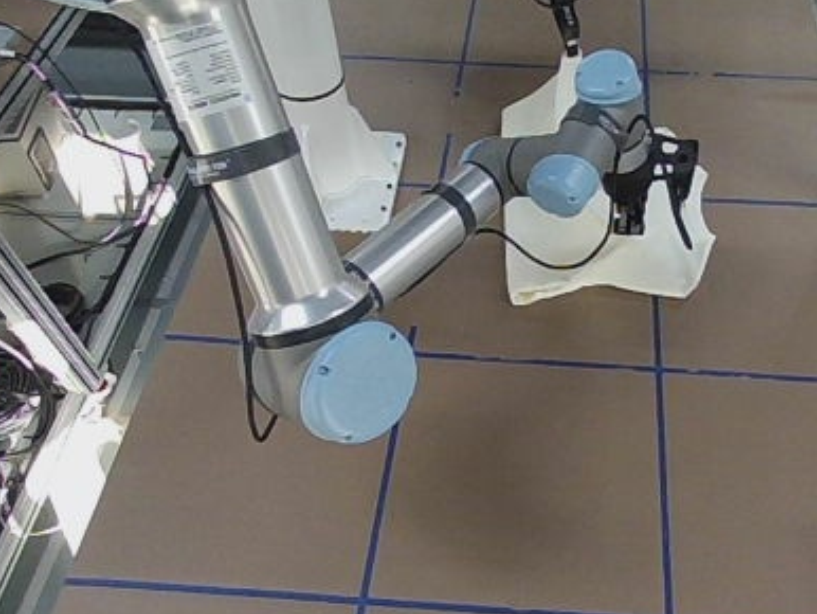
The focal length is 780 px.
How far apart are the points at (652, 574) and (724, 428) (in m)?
0.264
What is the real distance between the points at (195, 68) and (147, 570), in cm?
70.4
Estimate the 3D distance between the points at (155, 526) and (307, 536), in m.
0.213
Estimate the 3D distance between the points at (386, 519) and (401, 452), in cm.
11.0
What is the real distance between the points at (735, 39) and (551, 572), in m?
1.343
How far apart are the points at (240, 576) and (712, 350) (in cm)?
78.2
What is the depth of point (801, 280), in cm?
134.6
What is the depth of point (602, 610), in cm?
101.1
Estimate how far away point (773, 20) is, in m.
1.811
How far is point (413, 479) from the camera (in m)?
1.121
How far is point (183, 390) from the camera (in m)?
1.205
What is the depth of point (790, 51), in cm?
174.1
